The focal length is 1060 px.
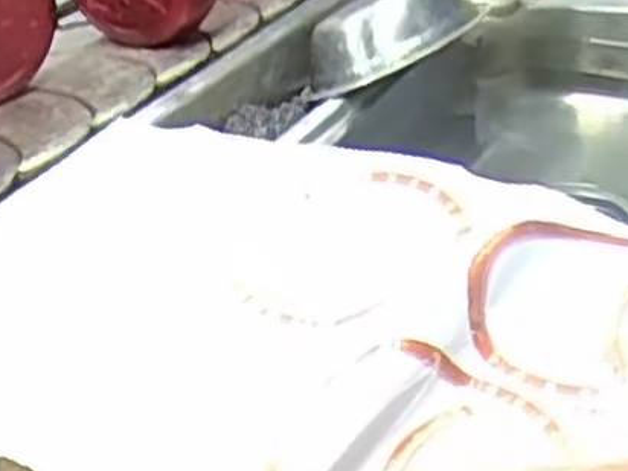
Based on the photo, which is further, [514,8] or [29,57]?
[514,8]

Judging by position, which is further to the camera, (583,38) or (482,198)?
(583,38)

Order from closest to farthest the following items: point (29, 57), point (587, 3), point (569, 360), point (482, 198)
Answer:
point (569, 360) → point (482, 198) → point (29, 57) → point (587, 3)

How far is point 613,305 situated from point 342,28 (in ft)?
1.287

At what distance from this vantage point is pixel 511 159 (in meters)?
1.016

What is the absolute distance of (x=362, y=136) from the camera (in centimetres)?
83.8

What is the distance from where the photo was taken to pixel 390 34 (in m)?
0.842

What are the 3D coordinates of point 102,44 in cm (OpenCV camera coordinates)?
(-18.4, -16.6, 91.8)

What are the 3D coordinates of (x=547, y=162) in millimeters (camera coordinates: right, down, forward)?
(222, -70, 1010)

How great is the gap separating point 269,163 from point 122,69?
20.4 centimetres

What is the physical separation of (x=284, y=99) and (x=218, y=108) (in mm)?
83

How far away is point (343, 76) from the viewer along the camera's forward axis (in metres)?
0.857

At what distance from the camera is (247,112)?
816mm

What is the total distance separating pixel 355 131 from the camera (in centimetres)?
83.2

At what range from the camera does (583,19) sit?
3.252 ft

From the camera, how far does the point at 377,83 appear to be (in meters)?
0.801

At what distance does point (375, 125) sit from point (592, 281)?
0.298 m

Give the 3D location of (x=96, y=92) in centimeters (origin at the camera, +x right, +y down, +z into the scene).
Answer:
(-17.5, -11.5, 84.7)

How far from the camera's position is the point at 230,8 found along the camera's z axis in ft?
3.066

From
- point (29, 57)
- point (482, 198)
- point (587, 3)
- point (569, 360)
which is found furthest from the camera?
point (587, 3)

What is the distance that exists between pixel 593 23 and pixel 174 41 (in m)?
0.393

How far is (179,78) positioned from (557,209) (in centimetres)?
32.7
